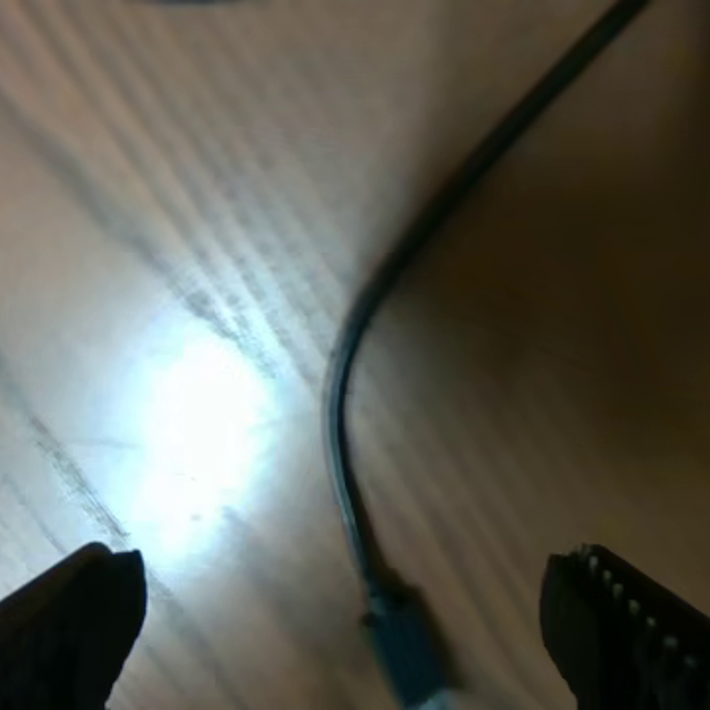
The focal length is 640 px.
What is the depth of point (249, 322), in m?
0.157
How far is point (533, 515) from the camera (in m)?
0.162
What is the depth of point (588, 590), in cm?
8.8
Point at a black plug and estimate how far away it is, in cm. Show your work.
Pixel: (401, 628)
Edge pixels: (382, 661), (436, 638)
Size in the image = √((436 − 382)² + (661 − 638)²) = 59 px
Physical size ≈ 1.6 cm
Distance = focal length × physical size / size in the image = 640 × 1.6 / 59 = 17.4 cm
